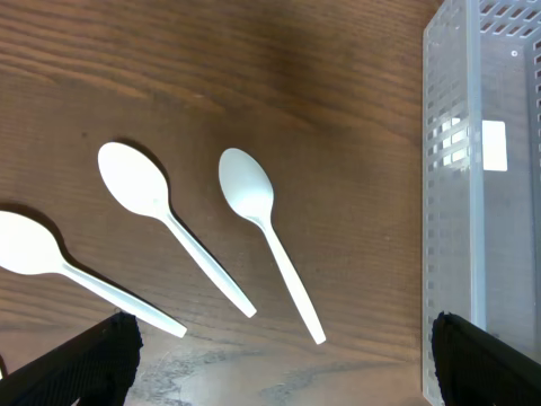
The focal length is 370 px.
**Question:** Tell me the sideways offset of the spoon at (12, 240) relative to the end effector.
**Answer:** 194 mm left.

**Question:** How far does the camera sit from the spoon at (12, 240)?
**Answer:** About 262 mm.

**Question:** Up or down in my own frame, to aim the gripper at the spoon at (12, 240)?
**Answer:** Down.

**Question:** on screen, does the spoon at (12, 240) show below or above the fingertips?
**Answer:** Above.

